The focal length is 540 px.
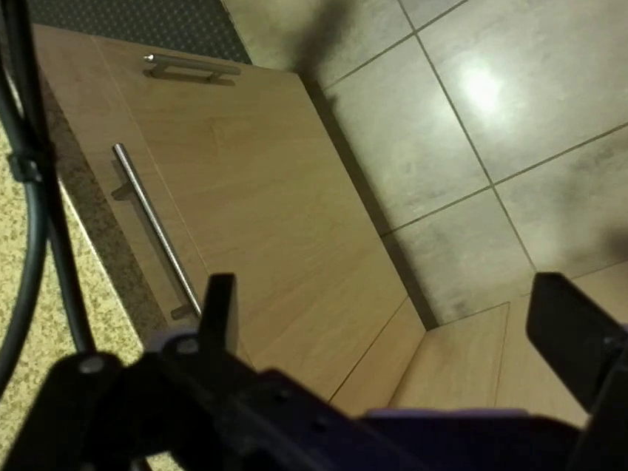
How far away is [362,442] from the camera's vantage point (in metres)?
0.079

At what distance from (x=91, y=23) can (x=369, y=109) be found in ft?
2.565

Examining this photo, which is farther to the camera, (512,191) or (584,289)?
(512,191)

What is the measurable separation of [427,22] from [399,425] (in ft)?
3.696

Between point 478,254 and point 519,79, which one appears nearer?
point 519,79

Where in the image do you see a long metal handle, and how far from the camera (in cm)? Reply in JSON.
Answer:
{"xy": [156, 225], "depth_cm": 49.4}

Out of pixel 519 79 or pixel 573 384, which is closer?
pixel 573 384

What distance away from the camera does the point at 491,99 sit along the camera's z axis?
1.083m

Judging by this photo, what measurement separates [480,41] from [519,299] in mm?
501

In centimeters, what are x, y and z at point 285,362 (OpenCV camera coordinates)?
(-3.4, 14.7, 62.5)

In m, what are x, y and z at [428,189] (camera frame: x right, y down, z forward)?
(0.239, -0.096, 1.155)

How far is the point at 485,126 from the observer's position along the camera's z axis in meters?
1.095

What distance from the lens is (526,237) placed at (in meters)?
1.100

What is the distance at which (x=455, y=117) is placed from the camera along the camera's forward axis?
111.3 cm

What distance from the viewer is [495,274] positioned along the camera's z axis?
3.713 feet

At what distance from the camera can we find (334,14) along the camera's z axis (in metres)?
1.165

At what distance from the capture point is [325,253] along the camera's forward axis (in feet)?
2.782

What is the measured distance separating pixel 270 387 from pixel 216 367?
1.7 centimetres
